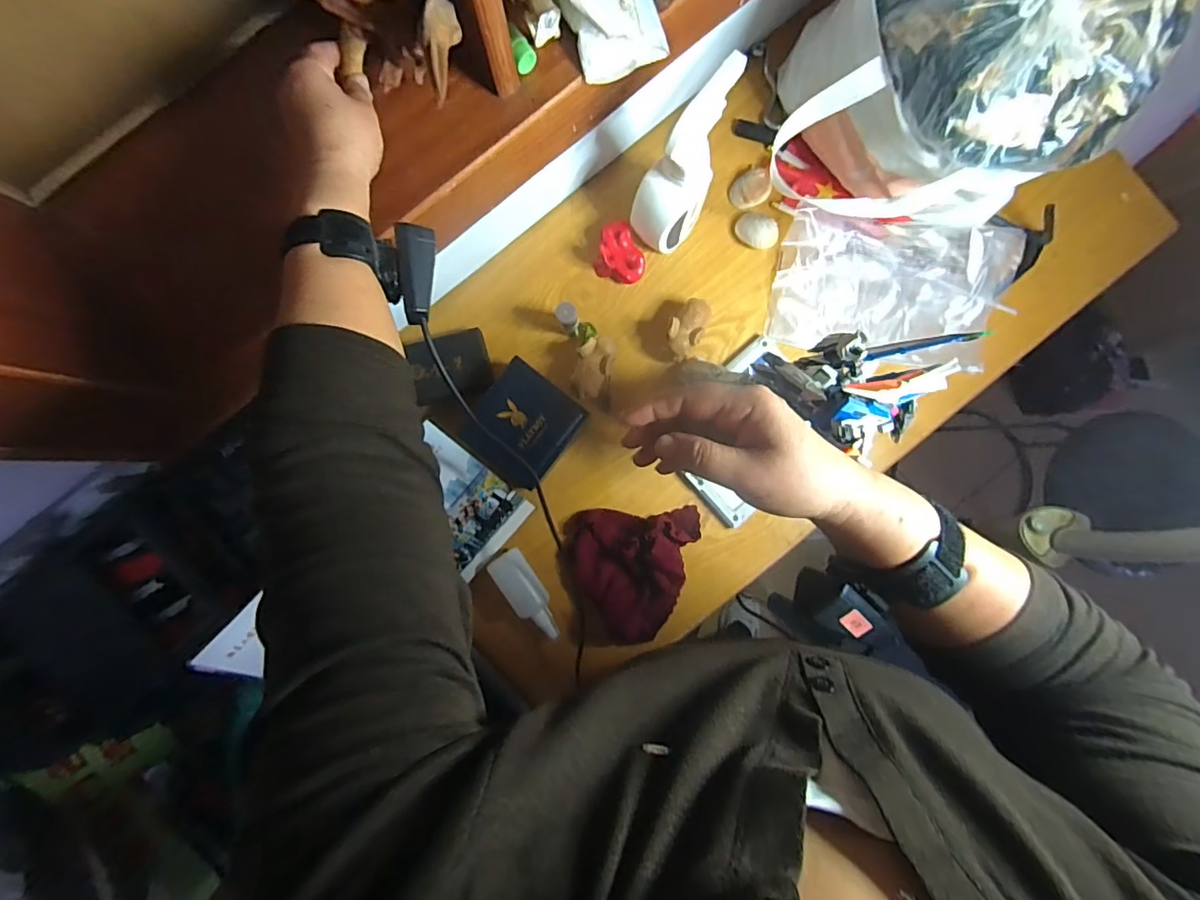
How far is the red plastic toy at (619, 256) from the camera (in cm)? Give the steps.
Endpoints: (621, 220), (620, 284)
Physical span ≈ 8.0 cm
Span in the image = √((621 - 620)² + (284 - 220)²) = 64 px
Focal length ≈ 510 px
Distance = focal length × physical span / span in the image = 510 × 8.0 / 64 = 63.8 cm
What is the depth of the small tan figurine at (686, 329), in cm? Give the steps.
Endpoints: (701, 298), (676, 361)
Physical span ≈ 8.4 cm
Span in the image = √((701 - 676)² + (361 - 298)²) = 68 px
Distance = focal length × physical span / span in the image = 510 × 8.4 / 68 = 63.0 cm
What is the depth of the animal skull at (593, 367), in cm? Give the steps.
Endpoints: (597, 334), (587, 400)
Physical span ≈ 8.2 cm
Span in the image = √((597 - 587)² + (400 - 334)²) = 67 px
Distance = focal length × physical span / span in the image = 510 × 8.2 / 67 = 62.4 cm
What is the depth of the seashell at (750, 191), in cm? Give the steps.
Endpoints: (728, 189), (772, 189)
Physical span ≈ 5.5 cm
Span in the image = 772 - 728 = 44 px
Distance = focal length × physical span / span in the image = 510 × 5.5 / 44 = 63.8 cm
